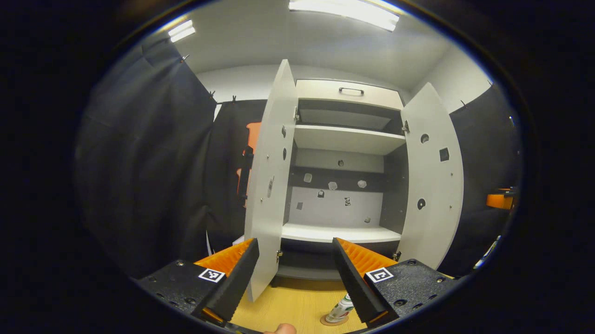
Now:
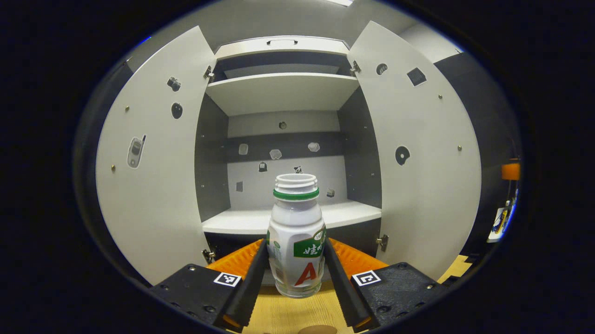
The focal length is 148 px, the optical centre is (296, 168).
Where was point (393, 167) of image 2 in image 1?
[414, 210]
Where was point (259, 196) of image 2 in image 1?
[313, 215]
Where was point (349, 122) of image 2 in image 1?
[392, 166]
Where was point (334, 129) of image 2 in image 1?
[379, 171]
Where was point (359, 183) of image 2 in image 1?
[390, 216]
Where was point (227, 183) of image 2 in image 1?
[290, 202]
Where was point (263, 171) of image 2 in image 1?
[320, 197]
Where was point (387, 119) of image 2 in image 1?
[418, 178]
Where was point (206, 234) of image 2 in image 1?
[281, 239]
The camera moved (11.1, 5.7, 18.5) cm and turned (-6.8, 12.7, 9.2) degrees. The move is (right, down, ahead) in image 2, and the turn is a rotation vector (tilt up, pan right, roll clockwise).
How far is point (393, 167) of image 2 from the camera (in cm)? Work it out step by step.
Same point in image 1: (414, 210)
Lens distortion: too large to triangulate
Depth by eye ≈ 28.6 cm
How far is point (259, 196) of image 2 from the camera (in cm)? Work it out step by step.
Same point in image 1: (313, 215)
Lens distortion: too large to triangulate
Depth by eye ≈ 57.7 cm
